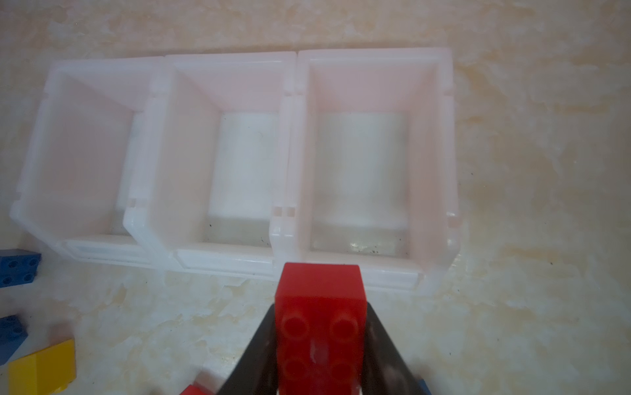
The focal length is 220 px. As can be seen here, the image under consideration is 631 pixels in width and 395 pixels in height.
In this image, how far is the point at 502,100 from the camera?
234 mm

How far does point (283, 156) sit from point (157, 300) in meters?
0.218

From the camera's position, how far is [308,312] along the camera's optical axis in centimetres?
7.5

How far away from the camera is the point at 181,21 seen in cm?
30.2

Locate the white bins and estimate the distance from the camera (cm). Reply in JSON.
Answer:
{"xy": [290, 86], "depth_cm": 17.7}

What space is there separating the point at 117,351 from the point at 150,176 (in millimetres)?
201

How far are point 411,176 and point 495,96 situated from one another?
12.3 cm

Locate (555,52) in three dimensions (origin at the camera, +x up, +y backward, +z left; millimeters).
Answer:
(136, -236, -255)

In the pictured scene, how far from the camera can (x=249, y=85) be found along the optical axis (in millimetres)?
211

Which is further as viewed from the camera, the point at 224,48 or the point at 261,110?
the point at 224,48

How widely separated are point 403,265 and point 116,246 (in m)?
0.265

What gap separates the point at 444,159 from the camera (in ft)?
0.516

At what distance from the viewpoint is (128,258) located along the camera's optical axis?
0.216 m

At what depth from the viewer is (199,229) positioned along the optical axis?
0.236 meters

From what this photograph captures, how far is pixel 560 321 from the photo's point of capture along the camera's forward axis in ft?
0.646

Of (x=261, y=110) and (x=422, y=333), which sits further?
(x=261, y=110)

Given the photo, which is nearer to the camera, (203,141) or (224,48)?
(203,141)

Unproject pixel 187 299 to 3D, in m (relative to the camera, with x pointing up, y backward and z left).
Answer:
(-0.112, -0.239, 0.141)

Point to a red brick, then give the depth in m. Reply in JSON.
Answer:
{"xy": [320, 284], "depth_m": 0.081}
